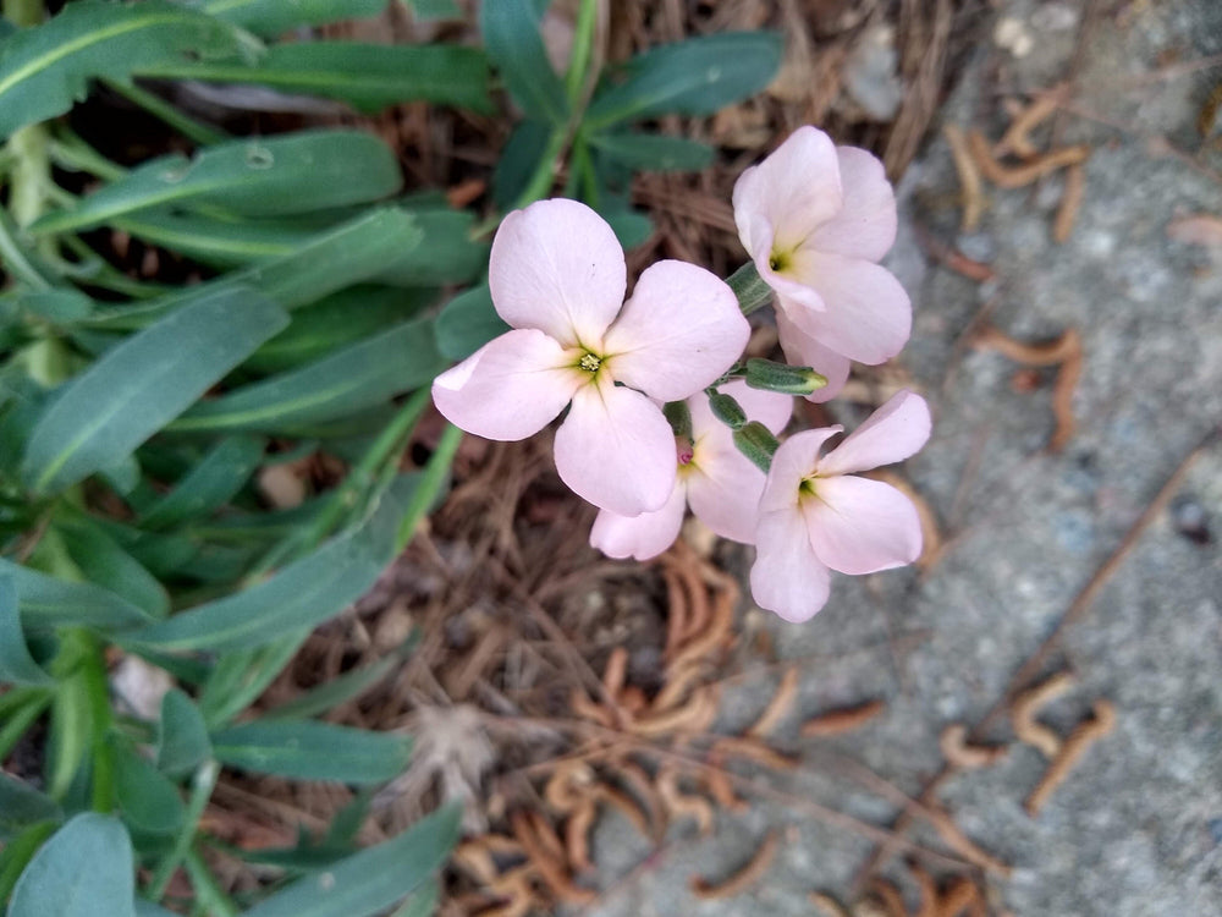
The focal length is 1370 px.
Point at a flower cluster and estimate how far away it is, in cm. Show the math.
Position in the image: (700, 384)
Endpoints: (495, 307), (928, 435)
Size in pixels = sqrt((928 - 495)^2 + (435 - 307)^2) = 452 px
Physical size ≈ 4.8 cm
Depth = focal length * physical size / size in pixels = 1370 * 4.8 / 452 = 14.5 cm
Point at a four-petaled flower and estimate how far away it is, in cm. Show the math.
Position in the image: (592, 353)
Endpoints: (530, 207), (658, 508)
Size in pixels = sqrt((658 - 530)^2 + (508 - 207)^2) = 327 px
Physical size ≈ 3.4 cm
Depth = focal length * physical size / size in pixels = 1370 * 3.4 / 327 = 14.2 cm
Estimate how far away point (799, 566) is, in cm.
14.5
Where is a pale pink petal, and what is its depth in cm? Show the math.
Position in the image: (508, 386)
Endpoints: (438, 408), (585, 373)
Size in pixels = sqrt((585 - 438)^2 + (408 - 373)^2) = 151 px
Physical size ≈ 1.6 cm
Depth = focal length * physical size / size in pixels = 1370 * 1.6 / 151 = 14.5 cm
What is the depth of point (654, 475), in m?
0.142
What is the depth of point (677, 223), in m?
0.236
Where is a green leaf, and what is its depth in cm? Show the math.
Position in the image: (246, 181)
Endpoints: (29, 229), (392, 159)
Size in pixels = sqrt((392 - 29)^2 + (229 - 159)^2) = 370 px
Physical size ≈ 5.1 cm
Depth = focal length * physical size / size in pixels = 1370 * 5.1 / 370 = 18.9 cm
